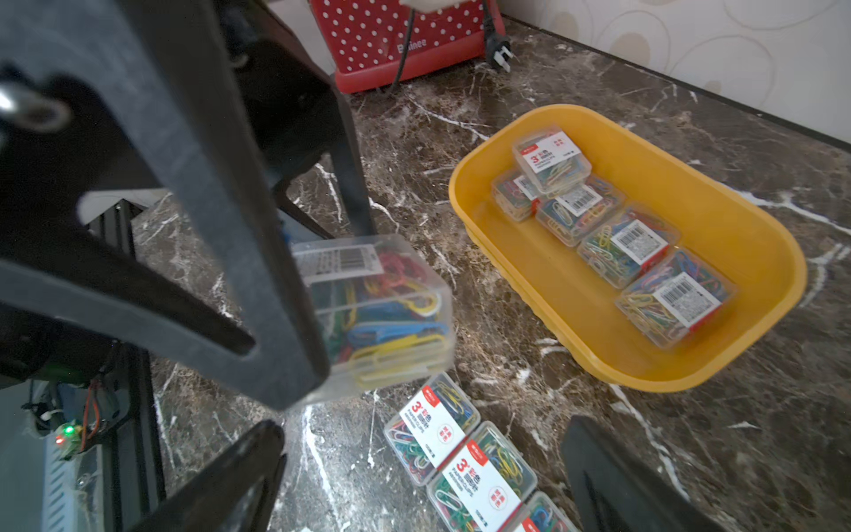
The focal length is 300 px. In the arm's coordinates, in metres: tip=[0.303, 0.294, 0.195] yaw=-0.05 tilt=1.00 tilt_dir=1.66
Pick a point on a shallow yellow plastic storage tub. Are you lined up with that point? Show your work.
Shallow yellow plastic storage tub: pixel (731, 233)
Where the gripper would land if lowered vertically: (469, 441)
Error right in the picture ≈ 0.213 m
Error up in the picture ≈ 0.131 m
Picture right, in the arm's axes = (cos(yaw), sin(yaw)) = (cos(-0.05), sin(-0.05)) = (0.999, -0.050)
Picture up, in the arm's axes = (-sin(yaw), cos(yaw)) = (0.050, 0.999)
Move = error right × picture right + error up × picture up = 0.213 × (0.999, -0.050) + 0.131 × (0.050, 0.999) = (0.219, 0.120) m
Target = tip + move = (0.303, 0.294) + (0.219, 0.120) = (0.522, 0.414) m
Distance to move = √(0.219² + 0.120²) = 0.250 m
Lined up (within 0.02 m)? 0.250 ≥ 0.02, so no
